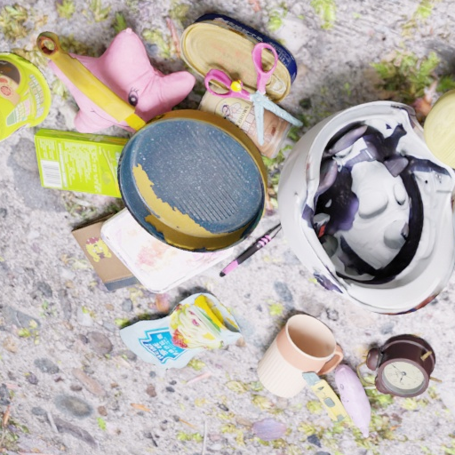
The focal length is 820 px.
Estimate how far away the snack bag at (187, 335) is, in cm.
129.6
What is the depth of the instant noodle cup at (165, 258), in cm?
117.4
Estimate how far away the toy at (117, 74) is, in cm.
105.8
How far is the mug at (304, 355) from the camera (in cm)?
123.4
